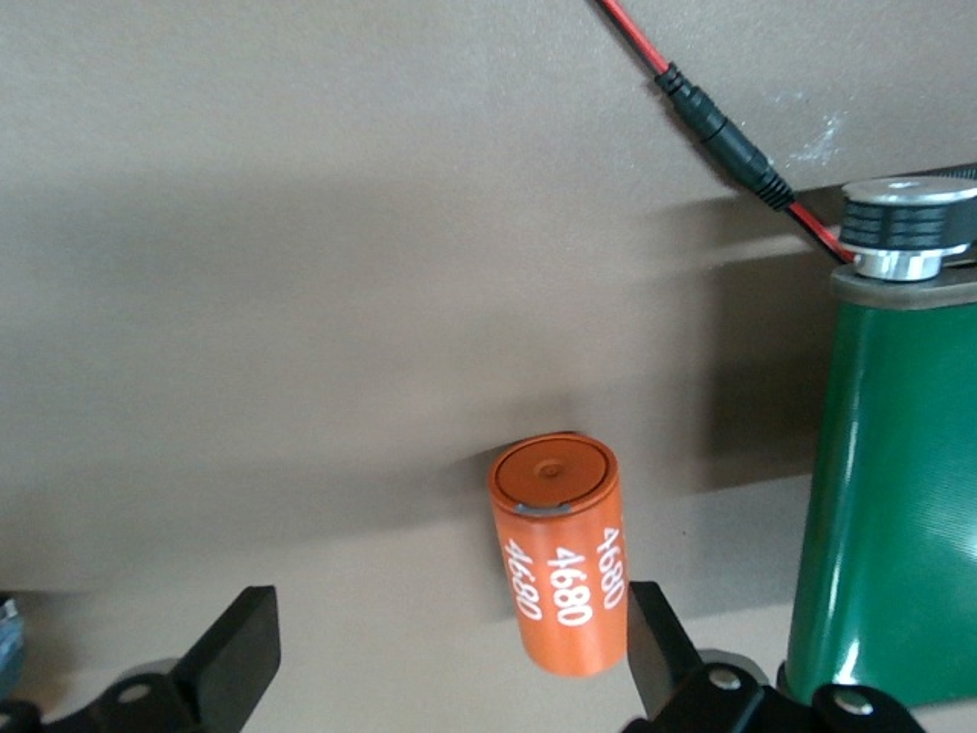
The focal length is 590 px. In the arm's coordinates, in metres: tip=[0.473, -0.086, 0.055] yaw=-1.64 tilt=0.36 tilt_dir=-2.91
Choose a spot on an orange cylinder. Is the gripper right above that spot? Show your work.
Orange cylinder: at (564, 552)
Where the gripper would land: (445, 466)
Error right in the picture ≈ 0.037 m
Error up in the picture ≈ -0.009 m
Picture right, in the arm's axes = (cos(yaw), sin(yaw)) = (cos(-1.64), sin(-1.64)) = (-0.069, -0.998)
Picture up, in the arm's axes = (-sin(yaw), cos(yaw)) = (0.998, -0.069)
Move = error right · picture right + error up · picture up = 0.037 · (-0.069, -0.998) + (-0.009) · (0.998, -0.069) = (-0.012, -0.036) m
Target = tip + move = (0.473, -0.086) + (-0.012, -0.036) = (0.461, -0.122) m
Length of the move = √((-0.012)² + (-0.036)²) = 0.038 m
Lined up (within 0.02 m)? 0.038 ≥ 0.02, so no
